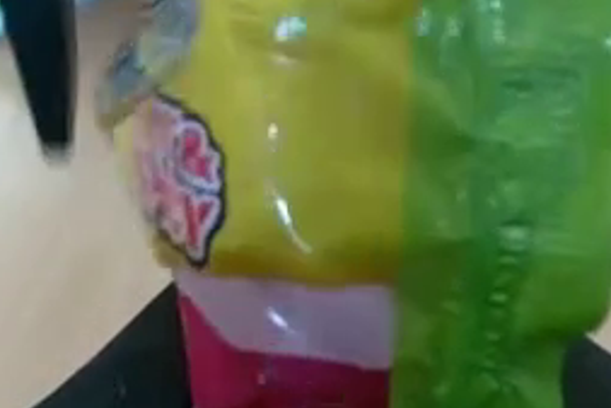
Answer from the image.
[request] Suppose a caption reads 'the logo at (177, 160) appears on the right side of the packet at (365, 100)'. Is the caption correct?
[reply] No.
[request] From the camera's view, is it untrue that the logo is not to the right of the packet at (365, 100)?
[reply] No.
